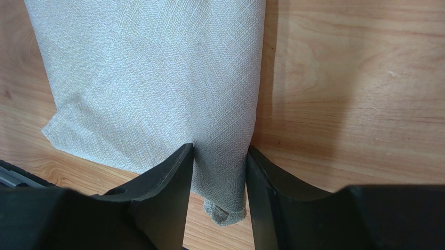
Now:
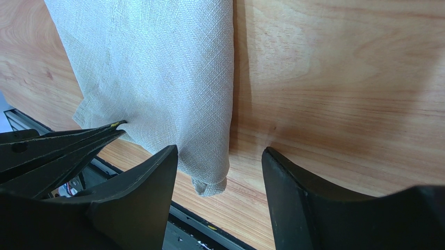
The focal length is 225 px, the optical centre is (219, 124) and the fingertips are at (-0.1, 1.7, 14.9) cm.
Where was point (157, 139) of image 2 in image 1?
[152, 156]
